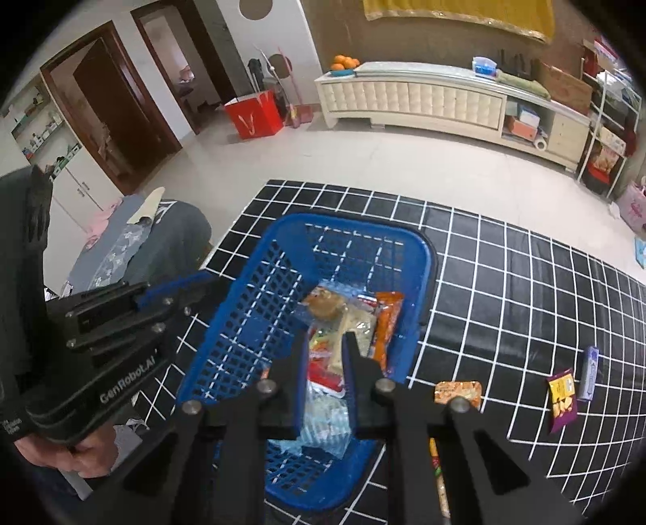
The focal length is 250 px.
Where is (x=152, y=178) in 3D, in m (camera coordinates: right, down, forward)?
(-1.877, -1.048, 2.078)

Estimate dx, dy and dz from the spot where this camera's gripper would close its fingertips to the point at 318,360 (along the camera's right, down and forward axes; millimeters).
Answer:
(-7, 64, 147)

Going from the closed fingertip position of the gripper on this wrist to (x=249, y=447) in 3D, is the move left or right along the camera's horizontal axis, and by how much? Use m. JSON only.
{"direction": "left", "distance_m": 0.021}

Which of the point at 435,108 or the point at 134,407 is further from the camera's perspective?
the point at 435,108

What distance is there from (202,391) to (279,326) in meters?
0.143

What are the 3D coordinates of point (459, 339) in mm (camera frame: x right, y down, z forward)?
(174, 83, 277)

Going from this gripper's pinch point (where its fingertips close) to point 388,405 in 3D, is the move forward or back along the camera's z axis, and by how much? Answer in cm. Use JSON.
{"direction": "back", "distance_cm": 6.0}

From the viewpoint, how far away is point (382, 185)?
1.105 metres

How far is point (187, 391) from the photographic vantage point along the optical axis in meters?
0.191

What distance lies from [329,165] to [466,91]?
91.8 centimetres

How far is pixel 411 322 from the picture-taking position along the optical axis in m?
0.180

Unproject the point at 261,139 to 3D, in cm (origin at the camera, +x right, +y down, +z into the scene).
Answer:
(-49.2, -105.6, 169.6)

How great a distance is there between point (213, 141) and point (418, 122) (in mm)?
1896

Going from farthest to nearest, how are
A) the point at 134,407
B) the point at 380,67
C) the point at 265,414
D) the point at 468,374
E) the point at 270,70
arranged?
1. the point at 270,70
2. the point at 380,67
3. the point at 134,407
4. the point at 468,374
5. the point at 265,414

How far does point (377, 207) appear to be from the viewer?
0.424 meters

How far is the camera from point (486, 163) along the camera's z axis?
1032 mm

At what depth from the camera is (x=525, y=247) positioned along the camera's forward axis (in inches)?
12.23

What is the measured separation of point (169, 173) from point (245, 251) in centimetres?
226.1

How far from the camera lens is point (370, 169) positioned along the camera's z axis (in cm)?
118.4

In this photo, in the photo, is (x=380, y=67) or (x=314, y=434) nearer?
(x=314, y=434)

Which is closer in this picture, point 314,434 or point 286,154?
point 314,434

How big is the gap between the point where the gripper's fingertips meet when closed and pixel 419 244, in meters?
0.137

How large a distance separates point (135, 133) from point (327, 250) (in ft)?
11.099

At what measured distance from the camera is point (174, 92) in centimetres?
184.8

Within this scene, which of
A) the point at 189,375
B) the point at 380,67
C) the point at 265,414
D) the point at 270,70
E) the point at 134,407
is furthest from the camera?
the point at 270,70

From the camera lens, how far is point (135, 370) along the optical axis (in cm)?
7.5

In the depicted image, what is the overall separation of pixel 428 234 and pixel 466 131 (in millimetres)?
1266
